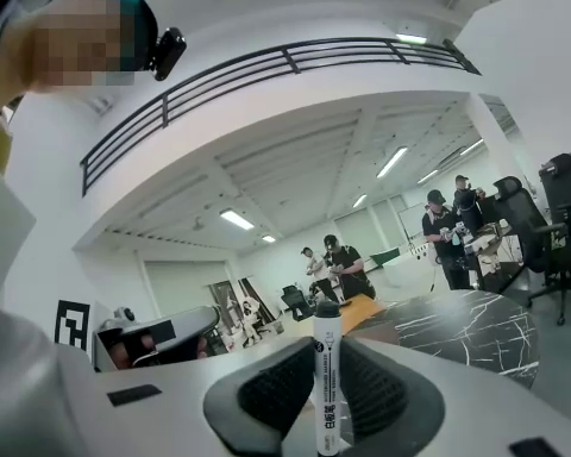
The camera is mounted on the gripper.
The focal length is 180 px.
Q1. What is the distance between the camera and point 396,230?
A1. 565.2 cm.

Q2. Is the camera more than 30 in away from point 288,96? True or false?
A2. True.

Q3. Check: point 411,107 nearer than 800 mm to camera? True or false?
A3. False.

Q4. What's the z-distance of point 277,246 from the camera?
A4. 608.5 cm.

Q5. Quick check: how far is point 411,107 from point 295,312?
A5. 425.7 cm.

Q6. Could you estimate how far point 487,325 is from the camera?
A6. 30.1 cm.

